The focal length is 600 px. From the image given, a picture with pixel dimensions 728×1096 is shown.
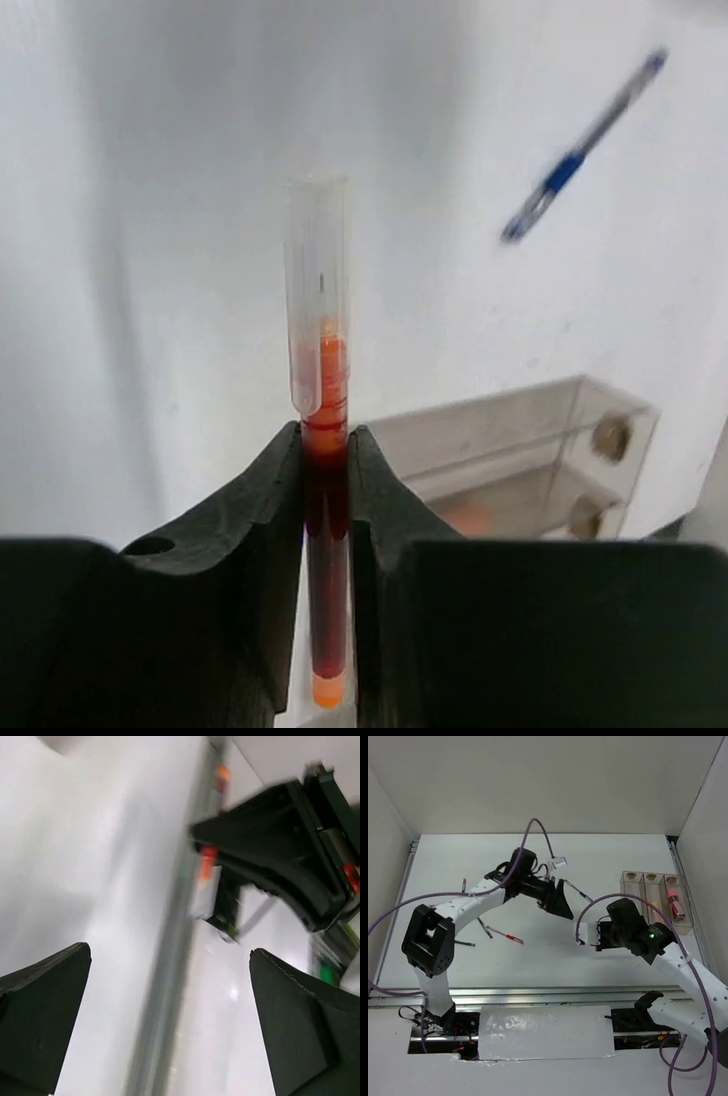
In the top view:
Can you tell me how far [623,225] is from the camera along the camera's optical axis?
0.412m

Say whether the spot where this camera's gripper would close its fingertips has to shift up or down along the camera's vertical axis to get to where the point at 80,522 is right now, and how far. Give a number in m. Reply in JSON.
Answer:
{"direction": "down", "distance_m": 0.059}

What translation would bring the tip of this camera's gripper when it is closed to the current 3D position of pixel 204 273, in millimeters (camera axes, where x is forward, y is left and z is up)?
(118, 63, 59)

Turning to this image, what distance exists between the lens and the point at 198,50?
228mm

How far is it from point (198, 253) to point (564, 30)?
0.755ft

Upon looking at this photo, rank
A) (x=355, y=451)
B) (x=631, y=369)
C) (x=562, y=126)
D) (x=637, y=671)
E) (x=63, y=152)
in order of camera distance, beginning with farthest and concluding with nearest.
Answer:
(x=631, y=369), (x=562, y=126), (x=63, y=152), (x=355, y=451), (x=637, y=671)

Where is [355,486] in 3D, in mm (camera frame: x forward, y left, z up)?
(102, 1, -21)

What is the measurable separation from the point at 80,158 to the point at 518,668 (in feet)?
0.797

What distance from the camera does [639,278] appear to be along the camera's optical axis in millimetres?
448

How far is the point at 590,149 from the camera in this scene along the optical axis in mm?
363

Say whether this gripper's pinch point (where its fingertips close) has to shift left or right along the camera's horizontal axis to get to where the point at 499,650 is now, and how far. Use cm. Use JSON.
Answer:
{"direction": "right", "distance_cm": 1.6}

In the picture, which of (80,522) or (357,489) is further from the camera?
(80,522)

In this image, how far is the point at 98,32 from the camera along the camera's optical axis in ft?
0.685

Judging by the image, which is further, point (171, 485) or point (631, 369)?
point (631, 369)

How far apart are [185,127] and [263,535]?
205 mm

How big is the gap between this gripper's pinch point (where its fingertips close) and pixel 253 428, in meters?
0.175

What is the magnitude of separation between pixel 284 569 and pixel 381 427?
0.264 meters

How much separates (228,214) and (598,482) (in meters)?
0.353

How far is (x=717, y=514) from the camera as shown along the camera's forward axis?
68.2cm

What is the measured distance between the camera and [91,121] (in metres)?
0.219

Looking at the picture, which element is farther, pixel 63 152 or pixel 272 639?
pixel 63 152

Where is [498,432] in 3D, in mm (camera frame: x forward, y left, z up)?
(432, -96, -50)

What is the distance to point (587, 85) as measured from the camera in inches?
13.47

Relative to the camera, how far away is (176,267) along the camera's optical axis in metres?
0.259

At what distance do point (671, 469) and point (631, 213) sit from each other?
32.2 centimetres

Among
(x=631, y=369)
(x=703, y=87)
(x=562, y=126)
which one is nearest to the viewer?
(x=562, y=126)

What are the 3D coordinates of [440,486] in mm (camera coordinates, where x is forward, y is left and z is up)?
(422, -54, -86)
